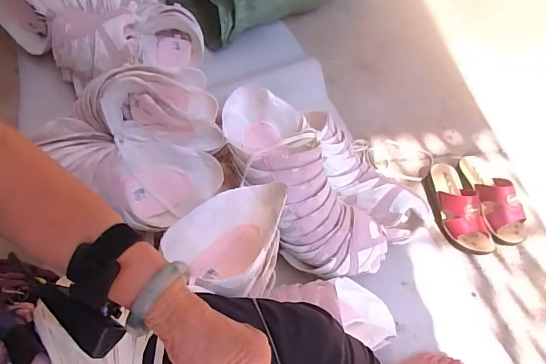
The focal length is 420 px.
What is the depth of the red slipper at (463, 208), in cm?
91.1
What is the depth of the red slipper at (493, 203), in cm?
92.6
